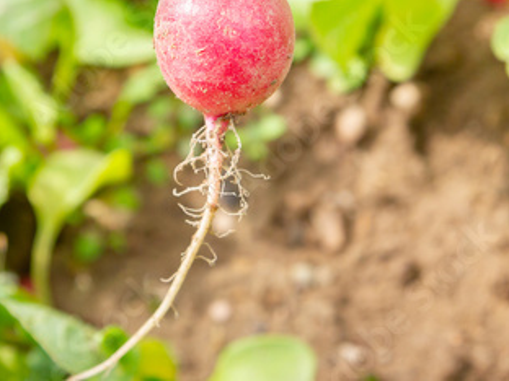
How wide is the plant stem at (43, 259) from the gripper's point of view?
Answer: 5 millimeters
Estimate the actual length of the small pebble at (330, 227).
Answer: 14 millimeters
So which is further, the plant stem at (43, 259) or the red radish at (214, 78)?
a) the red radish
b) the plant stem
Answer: b
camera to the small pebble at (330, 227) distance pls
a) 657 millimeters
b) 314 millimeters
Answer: b
